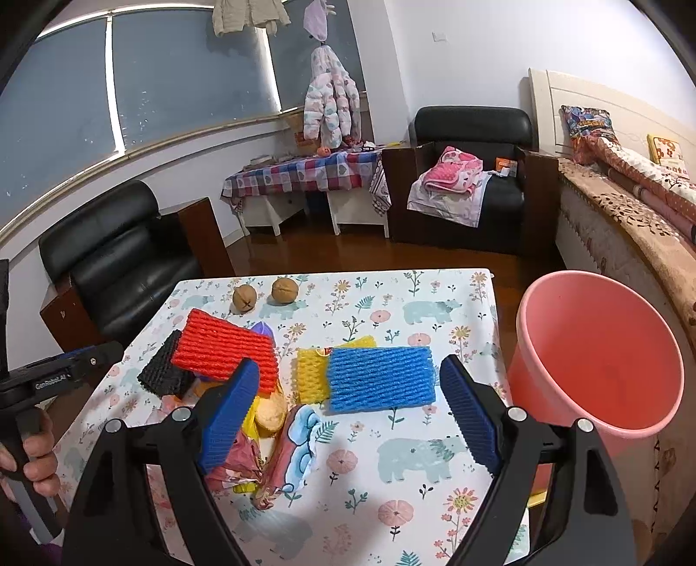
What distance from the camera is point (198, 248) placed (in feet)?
3.41

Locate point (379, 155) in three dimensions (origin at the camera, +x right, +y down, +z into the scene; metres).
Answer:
(0.160, -0.700, 1.302)

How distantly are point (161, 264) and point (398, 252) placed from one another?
3.998ft

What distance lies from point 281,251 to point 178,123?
1.26 metres

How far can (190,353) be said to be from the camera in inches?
6.93

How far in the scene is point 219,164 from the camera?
1789mm

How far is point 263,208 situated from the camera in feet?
6.26

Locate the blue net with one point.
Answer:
(381,379)

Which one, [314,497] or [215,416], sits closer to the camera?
[215,416]

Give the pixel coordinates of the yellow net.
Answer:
(311, 375)

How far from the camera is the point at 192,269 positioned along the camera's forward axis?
3.341 feet

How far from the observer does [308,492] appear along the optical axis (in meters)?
0.15

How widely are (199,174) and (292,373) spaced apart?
1.99m

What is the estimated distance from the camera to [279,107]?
2.14 m

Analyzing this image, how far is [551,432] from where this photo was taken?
0.06 metres

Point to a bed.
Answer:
(631, 209)

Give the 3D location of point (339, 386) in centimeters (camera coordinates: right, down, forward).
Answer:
(-0.8, 8.2, 21.0)

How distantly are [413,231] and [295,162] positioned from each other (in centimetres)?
87.3

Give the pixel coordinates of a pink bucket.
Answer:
(600, 353)

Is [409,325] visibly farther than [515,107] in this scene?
No
